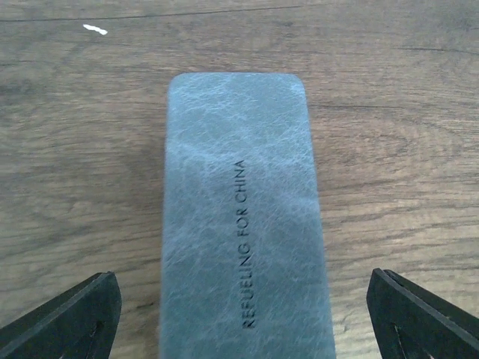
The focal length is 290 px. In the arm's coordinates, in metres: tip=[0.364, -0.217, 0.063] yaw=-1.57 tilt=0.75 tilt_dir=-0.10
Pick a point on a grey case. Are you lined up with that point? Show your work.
Grey case: pixel (245, 295)
Spot straight below the gripper: (240, 287)
Gap right in the picture ≈ 0.002 m
Gap up in the picture ≈ -0.003 m
Picture right, in the arm's axes = (cos(yaw), sin(yaw)) = (cos(-1.57), sin(-1.57)) = (0.001, -1.000)
Picture up, in the arm's axes = (-sin(yaw), cos(yaw)) = (1.000, 0.001)
Move = gap right × picture right + gap up × picture up = 0.002 × (0.001, -1.000) + (-0.003) × (1.000, 0.001) = (-0.003, -0.002) m
New position = tip + move = (0.364, -0.217) + (-0.003, -0.002) = (0.361, -0.219) m
Distance to move = √((-0.003)² + (-0.002)²) = 0.004 m
Lined up (within 0.02 m)? 0.004 < 0.02, so yes
